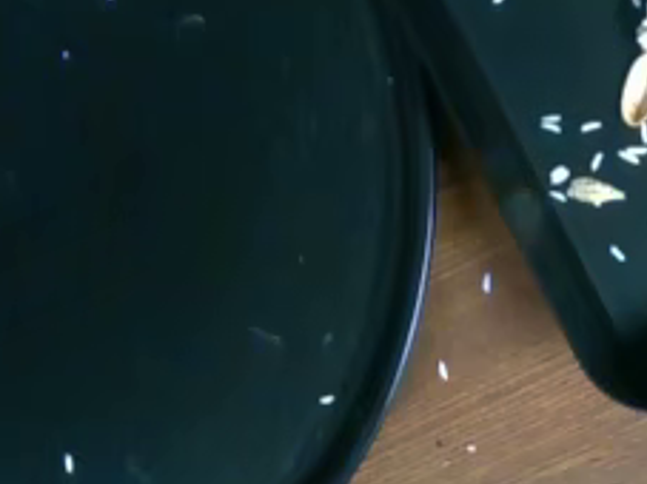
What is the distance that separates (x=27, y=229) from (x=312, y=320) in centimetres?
11.5

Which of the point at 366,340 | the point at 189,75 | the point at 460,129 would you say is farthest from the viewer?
the point at 189,75

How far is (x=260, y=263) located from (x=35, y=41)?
0.376 feet

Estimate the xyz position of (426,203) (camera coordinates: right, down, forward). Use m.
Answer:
(0.034, -0.012, 0.305)

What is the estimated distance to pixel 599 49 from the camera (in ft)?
0.957

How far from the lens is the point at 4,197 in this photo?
372 millimetres

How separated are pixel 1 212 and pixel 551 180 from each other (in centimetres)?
20.4

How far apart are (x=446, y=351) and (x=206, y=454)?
98 millimetres

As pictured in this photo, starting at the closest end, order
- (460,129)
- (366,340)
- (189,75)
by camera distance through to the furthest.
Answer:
(460,129) < (366,340) < (189,75)

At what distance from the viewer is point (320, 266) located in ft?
1.072

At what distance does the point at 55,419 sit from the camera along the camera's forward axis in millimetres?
369

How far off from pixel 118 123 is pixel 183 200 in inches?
1.42

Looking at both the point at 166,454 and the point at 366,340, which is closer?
the point at 366,340

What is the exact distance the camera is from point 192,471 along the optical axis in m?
0.348

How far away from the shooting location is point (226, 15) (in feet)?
1.105

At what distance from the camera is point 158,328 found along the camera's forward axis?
35.1 cm

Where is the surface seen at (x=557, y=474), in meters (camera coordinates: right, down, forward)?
(0.079, 0.079, 0.303)

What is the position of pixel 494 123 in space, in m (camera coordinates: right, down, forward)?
(0.056, -0.039, 0.303)

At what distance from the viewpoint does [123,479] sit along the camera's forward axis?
0.359 meters

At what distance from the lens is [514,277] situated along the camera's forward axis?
30.6cm

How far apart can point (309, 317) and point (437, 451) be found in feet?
0.212

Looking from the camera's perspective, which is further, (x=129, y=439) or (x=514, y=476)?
(x=129, y=439)

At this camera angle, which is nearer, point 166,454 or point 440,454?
point 440,454
